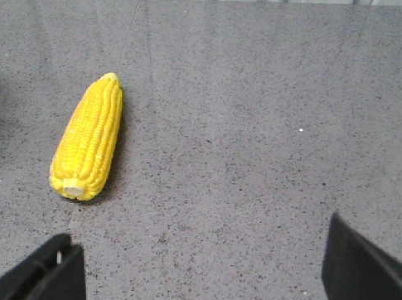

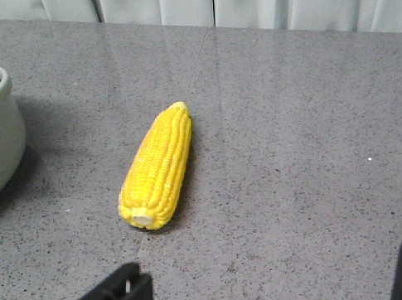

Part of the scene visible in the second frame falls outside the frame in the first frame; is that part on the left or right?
left
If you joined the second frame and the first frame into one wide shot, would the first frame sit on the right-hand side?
yes
